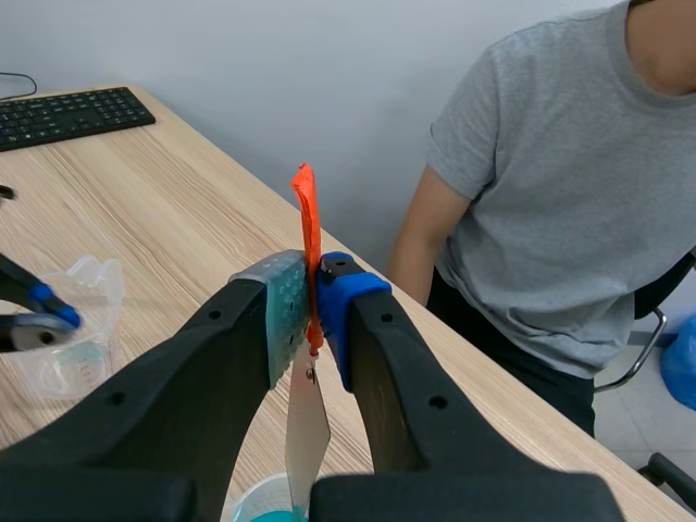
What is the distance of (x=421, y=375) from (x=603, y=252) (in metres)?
0.689

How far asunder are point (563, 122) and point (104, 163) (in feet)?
2.205

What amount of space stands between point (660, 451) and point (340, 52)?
4.989 feet

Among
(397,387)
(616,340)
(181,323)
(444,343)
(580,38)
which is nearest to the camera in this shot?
(397,387)

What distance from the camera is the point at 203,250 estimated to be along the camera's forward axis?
55.1cm

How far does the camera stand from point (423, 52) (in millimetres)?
838

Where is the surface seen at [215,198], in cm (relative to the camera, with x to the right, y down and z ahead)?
(-20.6, -9.0, 63.2)

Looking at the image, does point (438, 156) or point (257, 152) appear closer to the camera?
point (438, 156)

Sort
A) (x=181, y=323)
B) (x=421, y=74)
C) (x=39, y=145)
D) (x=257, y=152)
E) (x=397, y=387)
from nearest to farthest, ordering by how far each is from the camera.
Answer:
(x=397, y=387) < (x=181, y=323) < (x=39, y=145) < (x=421, y=74) < (x=257, y=152)

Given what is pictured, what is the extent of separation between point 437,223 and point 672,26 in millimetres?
385

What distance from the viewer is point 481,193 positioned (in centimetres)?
71.5

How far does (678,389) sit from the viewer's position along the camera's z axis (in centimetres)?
148.0

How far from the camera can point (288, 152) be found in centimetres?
96.1

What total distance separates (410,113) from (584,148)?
1.375ft

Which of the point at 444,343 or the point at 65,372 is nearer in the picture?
the point at 65,372

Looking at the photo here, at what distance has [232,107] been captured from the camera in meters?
0.877

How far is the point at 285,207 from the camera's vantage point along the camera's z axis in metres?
0.651

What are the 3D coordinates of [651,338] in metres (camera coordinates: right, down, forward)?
(0.579, 0.155, 0.817)

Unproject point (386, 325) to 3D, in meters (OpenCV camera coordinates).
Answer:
(0.007, 0.014, 0.088)

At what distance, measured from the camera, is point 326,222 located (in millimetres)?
1105

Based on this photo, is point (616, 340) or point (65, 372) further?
point (616, 340)

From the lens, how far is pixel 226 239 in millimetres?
574

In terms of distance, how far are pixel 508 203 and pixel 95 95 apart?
728mm
